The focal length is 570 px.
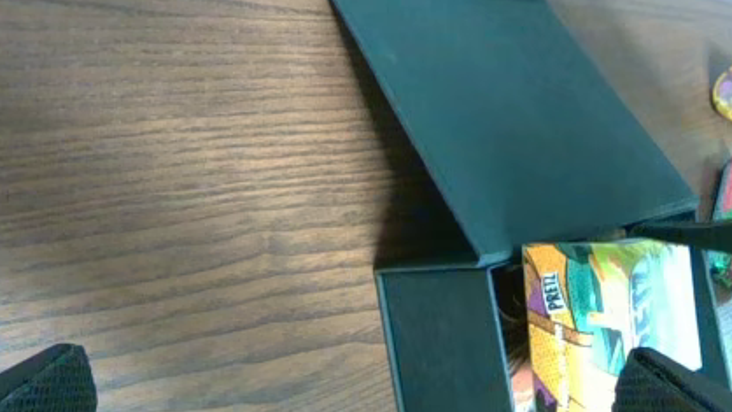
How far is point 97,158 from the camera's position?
239 mm

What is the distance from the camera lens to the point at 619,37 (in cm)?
48.2

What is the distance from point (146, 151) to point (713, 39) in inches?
23.07

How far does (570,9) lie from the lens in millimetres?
447

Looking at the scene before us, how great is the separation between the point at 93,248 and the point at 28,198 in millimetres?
32

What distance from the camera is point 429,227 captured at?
340 millimetres

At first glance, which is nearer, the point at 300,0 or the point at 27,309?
the point at 27,309

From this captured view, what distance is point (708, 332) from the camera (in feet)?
1.166

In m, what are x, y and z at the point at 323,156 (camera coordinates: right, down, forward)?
(-0.023, -0.027, 0.303)

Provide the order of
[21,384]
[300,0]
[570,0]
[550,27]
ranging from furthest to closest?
1. [570,0]
2. [550,27]
3. [300,0]
4. [21,384]

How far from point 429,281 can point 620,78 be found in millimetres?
302

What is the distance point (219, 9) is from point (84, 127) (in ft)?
0.293

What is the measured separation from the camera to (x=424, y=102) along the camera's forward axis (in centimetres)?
28.9

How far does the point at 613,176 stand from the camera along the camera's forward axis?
0.326 m

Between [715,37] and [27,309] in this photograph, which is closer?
[27,309]

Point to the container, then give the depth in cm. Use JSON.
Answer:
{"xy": [442, 367], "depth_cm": 28.4}

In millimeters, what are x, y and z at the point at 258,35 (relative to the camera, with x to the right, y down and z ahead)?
(-56, -88, 288)

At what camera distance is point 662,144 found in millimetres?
500
